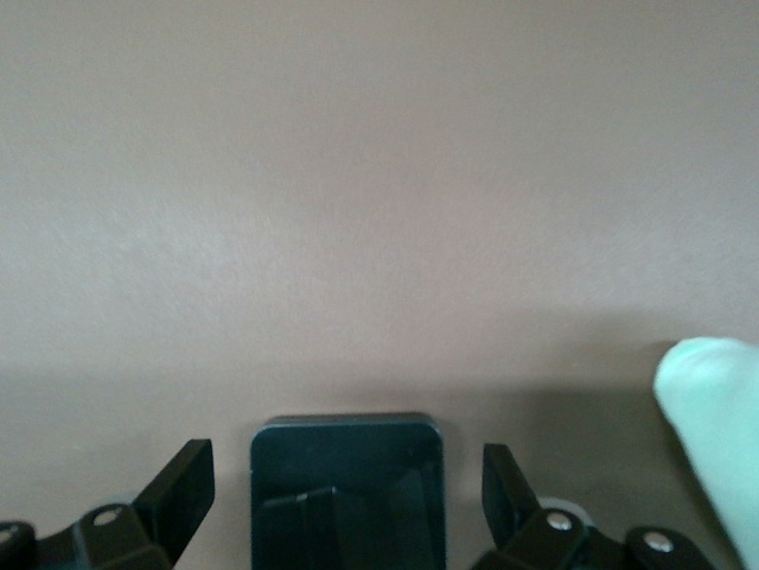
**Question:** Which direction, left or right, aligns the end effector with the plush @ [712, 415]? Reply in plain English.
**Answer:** That's right.

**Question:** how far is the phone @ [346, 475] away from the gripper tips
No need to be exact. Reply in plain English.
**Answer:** Distance is 2 centimeters.

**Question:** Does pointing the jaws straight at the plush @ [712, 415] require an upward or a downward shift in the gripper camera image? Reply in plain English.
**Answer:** Up from the camera's view.

